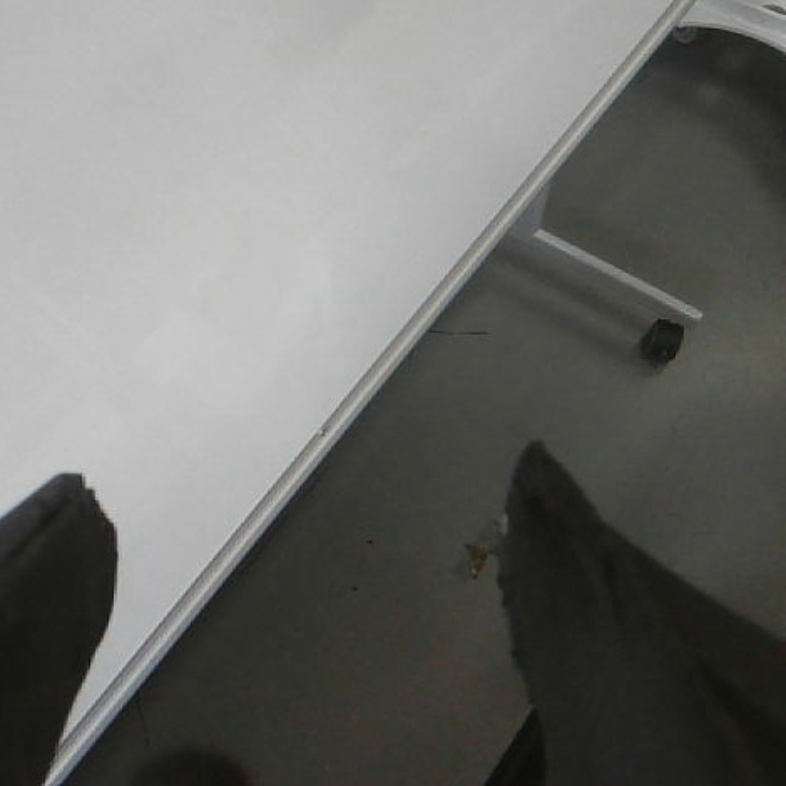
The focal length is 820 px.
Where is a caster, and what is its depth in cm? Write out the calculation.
Position in the image: (659, 347)
Opposite edges: (652, 361), (671, 322)
Apparent size = √((671 - 652)² + (361 - 322)²) = 43 px
True size ≈ 6.7 cm
Distance from the camera = focal length × true size / apparent size = 820 × 6.7 / 43 = 127.8 cm
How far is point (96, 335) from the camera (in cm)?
41.3
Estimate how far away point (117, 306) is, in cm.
41.7
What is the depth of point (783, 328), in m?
1.300
